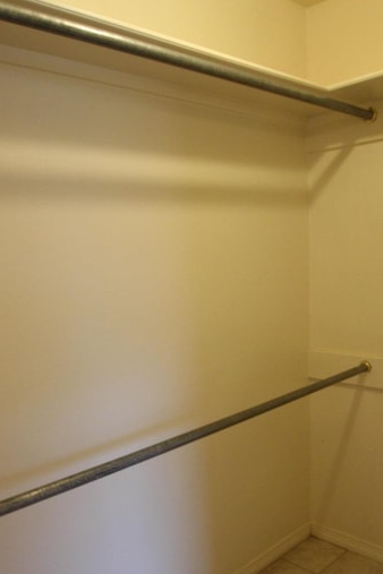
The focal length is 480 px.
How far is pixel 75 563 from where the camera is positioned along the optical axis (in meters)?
1.61

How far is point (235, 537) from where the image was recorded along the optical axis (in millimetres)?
2126

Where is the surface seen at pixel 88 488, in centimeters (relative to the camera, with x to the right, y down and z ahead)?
(-36, 73, 165)

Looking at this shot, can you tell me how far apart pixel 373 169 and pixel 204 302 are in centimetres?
100

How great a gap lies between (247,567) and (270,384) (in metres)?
0.92

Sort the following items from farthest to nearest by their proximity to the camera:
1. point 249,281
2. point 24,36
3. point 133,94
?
1. point 249,281
2. point 133,94
3. point 24,36

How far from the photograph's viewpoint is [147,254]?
181 cm

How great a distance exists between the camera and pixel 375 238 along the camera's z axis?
7.26 feet

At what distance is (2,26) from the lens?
1.39 m

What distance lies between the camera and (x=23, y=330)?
5.01 ft

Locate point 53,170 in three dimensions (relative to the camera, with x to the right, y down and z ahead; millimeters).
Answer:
(-425, -352, 1610)

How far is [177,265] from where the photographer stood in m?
1.90

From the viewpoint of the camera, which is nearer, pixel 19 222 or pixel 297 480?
pixel 19 222

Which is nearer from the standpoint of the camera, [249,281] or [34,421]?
[34,421]

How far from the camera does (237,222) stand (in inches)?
83.3

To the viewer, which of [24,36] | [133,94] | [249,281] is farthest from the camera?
[249,281]

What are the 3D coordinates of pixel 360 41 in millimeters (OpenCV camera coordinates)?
(750, -1053, 2198)

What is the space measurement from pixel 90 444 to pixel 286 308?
118cm

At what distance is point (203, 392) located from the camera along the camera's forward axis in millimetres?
1990

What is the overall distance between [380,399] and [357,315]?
0.43 metres

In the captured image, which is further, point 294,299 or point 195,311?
point 294,299

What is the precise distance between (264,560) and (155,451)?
1338mm

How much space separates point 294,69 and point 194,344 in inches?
53.9
